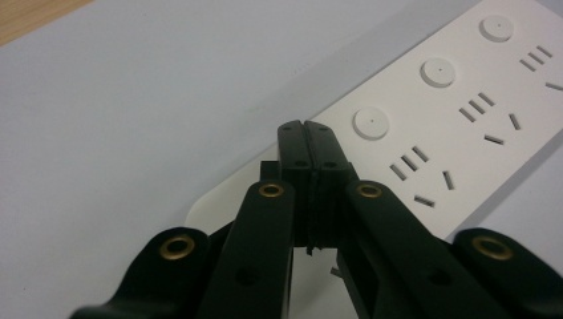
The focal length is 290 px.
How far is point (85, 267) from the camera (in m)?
0.13
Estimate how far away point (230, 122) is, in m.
0.16
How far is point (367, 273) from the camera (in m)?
0.06
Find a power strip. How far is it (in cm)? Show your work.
Position in the image: (444, 122)
Opposite edges: (418, 45), (518, 169)
Size in pixels = √((518 - 418)² + (169 - 45)²) = 159 px
Physical size ≈ 6.9 cm
Depth = focal length · physical size / size in pixels = 290 · 6.9 / 159 = 12.6 cm
